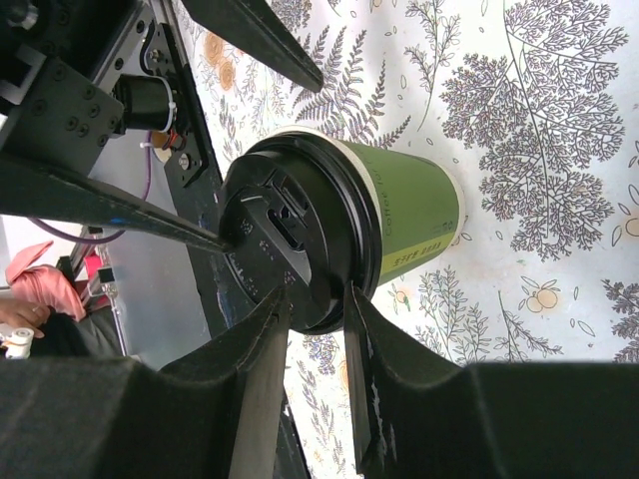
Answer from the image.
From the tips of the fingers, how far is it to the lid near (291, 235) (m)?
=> About 0.025 m from the lid near (291, 235).
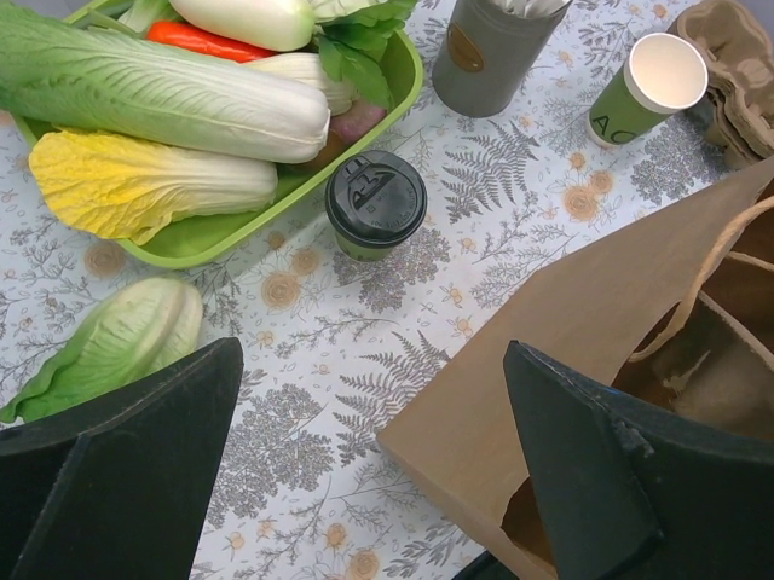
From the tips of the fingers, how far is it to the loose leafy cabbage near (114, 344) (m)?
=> About 0.317 m from the loose leafy cabbage near (114, 344).
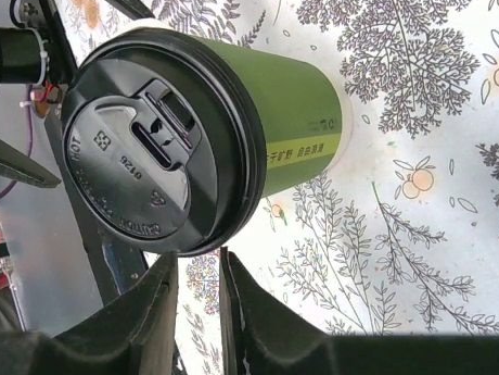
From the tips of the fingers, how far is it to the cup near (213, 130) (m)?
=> About 0.045 m from the cup near (213, 130).
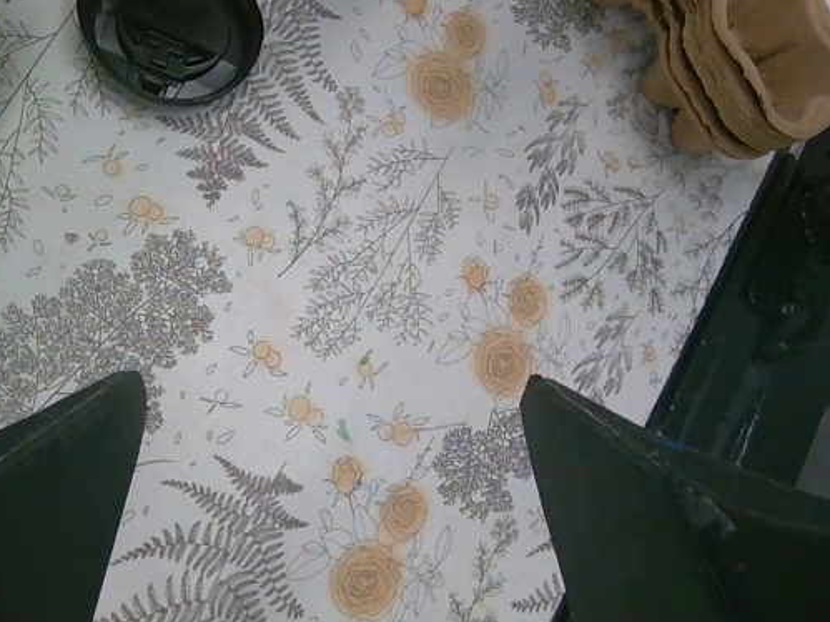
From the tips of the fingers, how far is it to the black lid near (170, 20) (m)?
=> About 0.272 m from the black lid near (170, 20).
